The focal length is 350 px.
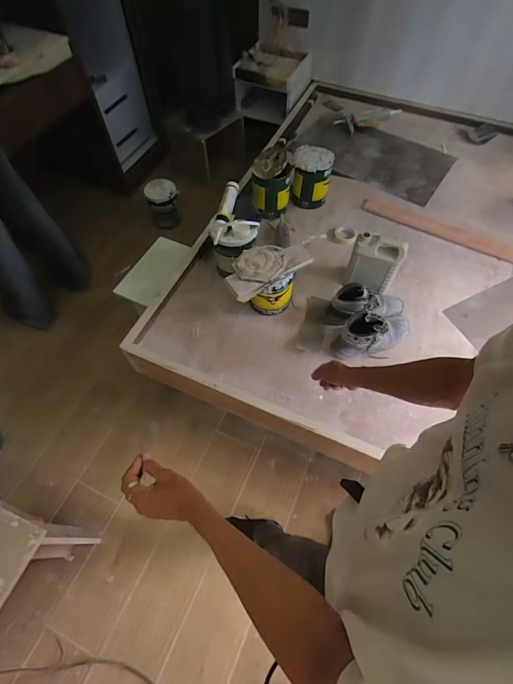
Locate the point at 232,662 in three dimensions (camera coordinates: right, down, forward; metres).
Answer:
(-0.077, 1.019, 1.101)

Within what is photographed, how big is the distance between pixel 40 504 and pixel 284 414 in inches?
40.44

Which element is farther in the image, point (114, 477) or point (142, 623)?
point (114, 477)

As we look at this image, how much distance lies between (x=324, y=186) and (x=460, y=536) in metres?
1.70

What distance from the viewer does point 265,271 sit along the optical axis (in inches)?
45.01

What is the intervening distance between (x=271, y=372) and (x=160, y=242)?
76.2cm

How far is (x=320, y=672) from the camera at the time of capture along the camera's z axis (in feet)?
1.07

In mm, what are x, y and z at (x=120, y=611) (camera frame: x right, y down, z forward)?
(-448, 891, 1146)

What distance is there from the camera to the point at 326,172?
5.266ft

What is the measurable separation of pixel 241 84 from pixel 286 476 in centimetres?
218.3

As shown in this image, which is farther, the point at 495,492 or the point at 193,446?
the point at 193,446

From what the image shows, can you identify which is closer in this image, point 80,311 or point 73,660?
point 73,660

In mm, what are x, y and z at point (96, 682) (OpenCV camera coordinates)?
(-493, 1054, 1072)

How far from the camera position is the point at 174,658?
1092 mm

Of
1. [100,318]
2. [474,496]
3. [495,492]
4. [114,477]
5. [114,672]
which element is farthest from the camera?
[100,318]

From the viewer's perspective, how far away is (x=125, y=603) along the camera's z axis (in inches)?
45.56

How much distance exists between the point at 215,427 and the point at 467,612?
1.34 meters

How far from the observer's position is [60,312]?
1.63 m

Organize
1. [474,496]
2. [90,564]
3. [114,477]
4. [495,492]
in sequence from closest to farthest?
[495,492], [474,496], [90,564], [114,477]

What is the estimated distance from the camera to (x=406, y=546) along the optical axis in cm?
26.5

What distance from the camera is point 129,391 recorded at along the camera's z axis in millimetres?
1522

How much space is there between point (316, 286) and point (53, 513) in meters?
1.35

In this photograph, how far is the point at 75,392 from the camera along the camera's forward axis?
1.58m
